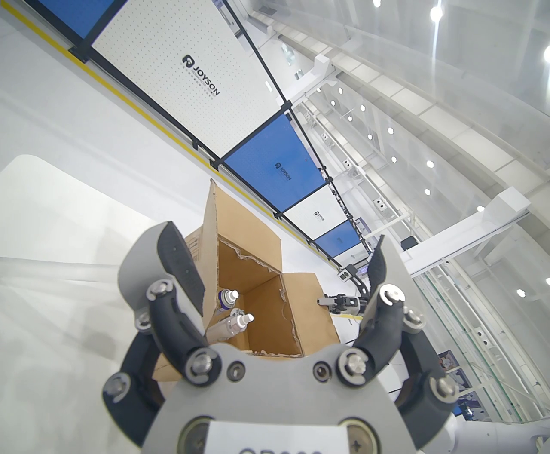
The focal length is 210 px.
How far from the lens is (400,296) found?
0.079 metres

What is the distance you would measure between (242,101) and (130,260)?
8.234ft

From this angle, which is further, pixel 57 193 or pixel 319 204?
pixel 319 204

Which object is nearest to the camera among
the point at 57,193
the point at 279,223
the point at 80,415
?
the point at 80,415

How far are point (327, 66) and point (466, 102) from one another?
355.2 centimetres

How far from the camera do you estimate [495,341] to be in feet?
14.792

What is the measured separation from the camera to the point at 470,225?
4.030 meters

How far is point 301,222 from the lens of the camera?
3.787m

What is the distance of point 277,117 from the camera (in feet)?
7.704

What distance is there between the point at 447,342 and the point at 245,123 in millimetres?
7036

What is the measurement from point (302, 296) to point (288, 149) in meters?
2.384

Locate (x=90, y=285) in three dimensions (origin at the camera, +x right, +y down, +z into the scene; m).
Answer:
(-0.323, 0.100, 0.335)

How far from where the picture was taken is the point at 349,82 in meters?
5.860

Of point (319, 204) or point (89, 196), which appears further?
point (319, 204)

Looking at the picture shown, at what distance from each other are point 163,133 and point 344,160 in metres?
5.396

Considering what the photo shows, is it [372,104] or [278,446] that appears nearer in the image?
[278,446]

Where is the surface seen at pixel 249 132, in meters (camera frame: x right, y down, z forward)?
(-0.349, -1.136, 2.421)

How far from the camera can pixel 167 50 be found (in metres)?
1.658

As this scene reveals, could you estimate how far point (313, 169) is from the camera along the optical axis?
2990 millimetres

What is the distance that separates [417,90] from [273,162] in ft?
13.947

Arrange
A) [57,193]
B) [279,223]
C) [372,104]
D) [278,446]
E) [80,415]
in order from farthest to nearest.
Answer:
[372,104] → [279,223] → [57,193] → [80,415] → [278,446]

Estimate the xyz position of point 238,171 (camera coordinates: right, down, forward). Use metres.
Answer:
(-0.529, -0.740, 2.708)

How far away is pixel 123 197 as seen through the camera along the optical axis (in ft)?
4.116
